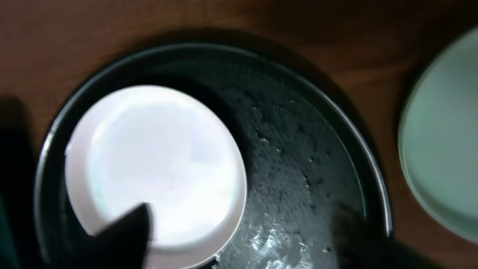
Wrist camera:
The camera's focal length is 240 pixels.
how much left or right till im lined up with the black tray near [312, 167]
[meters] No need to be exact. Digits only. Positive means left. -0.07
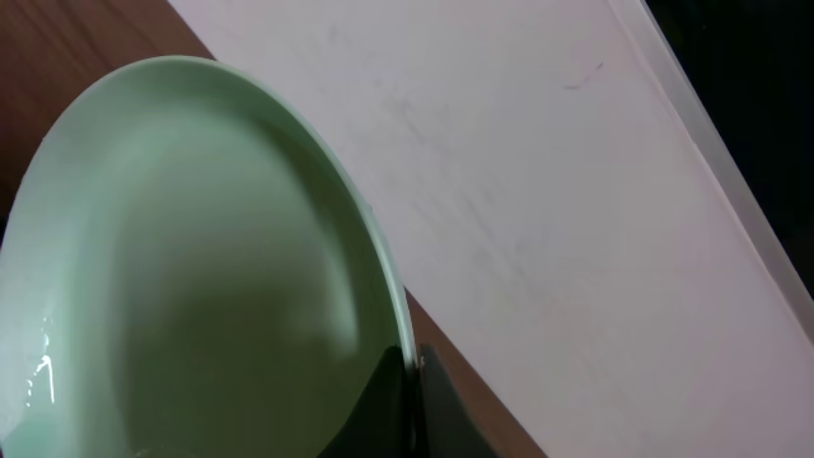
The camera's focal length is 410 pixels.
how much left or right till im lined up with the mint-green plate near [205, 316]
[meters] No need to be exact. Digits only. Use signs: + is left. 0.07
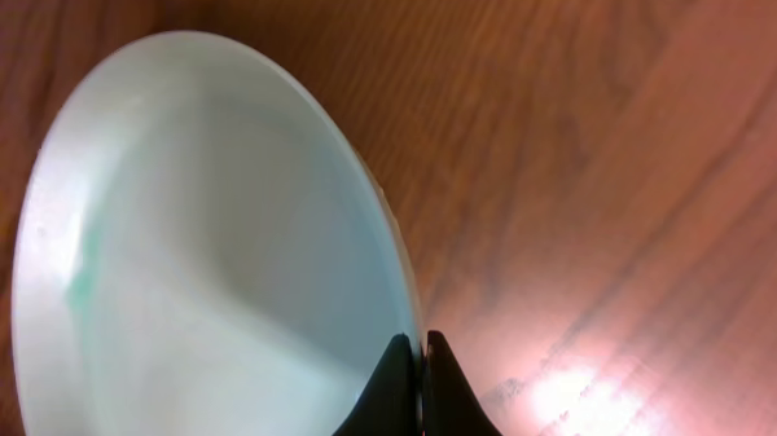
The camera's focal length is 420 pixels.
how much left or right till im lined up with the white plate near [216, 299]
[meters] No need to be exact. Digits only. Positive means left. 0.06
